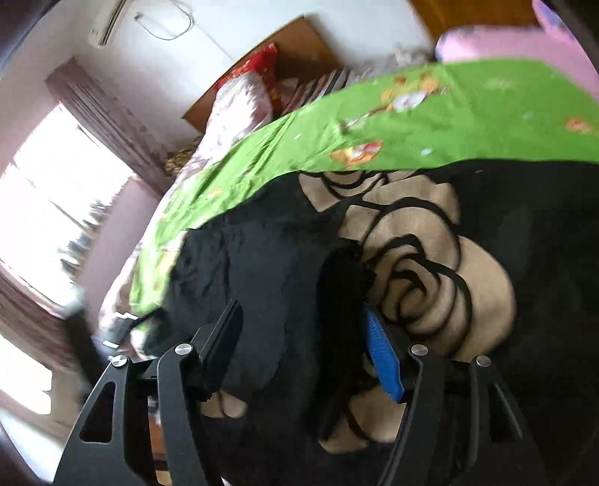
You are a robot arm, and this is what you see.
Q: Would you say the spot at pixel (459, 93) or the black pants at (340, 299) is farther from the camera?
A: That would be the spot at pixel (459, 93).
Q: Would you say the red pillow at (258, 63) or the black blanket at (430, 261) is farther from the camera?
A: That would be the red pillow.
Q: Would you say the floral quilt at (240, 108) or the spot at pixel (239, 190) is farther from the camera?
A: That would be the floral quilt at (240, 108).
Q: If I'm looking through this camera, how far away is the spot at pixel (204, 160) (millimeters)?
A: That's 1406 mm.
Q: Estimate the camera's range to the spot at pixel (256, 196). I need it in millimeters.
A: It's about 253 mm away.
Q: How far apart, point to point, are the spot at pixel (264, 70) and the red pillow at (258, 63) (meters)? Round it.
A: I get 0.08 m.
